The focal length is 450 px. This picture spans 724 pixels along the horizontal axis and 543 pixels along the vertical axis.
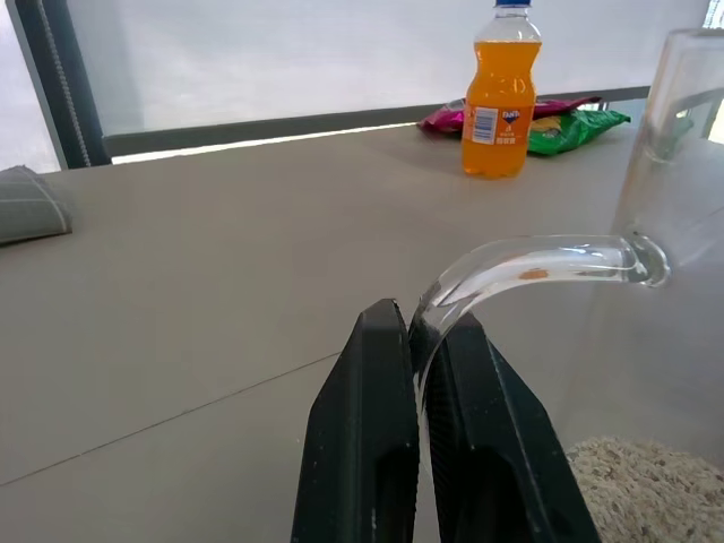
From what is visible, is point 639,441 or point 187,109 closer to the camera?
point 639,441

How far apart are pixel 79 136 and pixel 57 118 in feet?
0.099

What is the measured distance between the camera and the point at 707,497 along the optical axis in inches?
4.74

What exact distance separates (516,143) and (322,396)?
401 millimetres

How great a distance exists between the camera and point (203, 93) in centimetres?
64.3

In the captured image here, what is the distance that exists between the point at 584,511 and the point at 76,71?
67.2cm

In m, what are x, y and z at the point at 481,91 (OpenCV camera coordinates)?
(0.109, -0.166, 0.401)

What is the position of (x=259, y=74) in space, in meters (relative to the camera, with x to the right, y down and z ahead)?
(-0.155, -0.306, 0.677)

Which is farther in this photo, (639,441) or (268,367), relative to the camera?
(268,367)

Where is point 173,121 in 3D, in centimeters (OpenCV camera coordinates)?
(-26.9, -21.9, 63.7)

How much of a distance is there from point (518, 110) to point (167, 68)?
1.563ft

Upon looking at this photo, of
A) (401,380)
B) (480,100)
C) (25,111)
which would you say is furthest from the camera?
(25,111)

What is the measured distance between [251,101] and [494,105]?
16.66 inches

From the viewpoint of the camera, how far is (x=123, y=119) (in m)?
0.601

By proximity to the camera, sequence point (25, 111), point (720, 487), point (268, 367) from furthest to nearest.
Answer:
point (25, 111) → point (268, 367) → point (720, 487)

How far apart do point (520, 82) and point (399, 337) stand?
39.0 centimetres

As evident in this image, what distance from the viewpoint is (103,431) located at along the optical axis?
15.9cm

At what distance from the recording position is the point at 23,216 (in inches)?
11.91

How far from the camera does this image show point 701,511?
11.7cm

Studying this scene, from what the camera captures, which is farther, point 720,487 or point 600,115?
point 600,115

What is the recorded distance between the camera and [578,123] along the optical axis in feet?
1.703

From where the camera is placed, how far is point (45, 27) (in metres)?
0.507

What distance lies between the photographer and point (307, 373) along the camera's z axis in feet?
0.597
